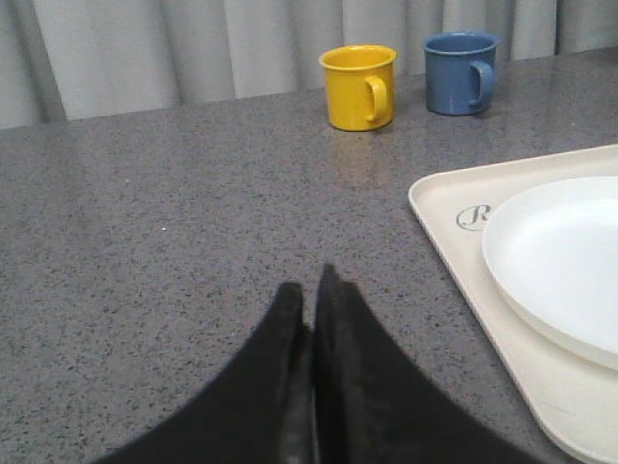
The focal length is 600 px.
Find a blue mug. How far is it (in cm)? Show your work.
Position in the image: (460, 57)
Endpoints: (426, 72), (494, 72)
Size in the image = 494 - 426 = 68 px
Real size ≈ 7.1 cm
Distance = focal length * real size / size in the image = 600 * 7.1 / 68 = 62.6 cm
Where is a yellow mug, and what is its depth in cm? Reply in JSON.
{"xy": [359, 72], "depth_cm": 57.2}
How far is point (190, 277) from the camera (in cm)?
41.1
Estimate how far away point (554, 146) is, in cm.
54.1
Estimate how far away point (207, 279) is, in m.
0.406
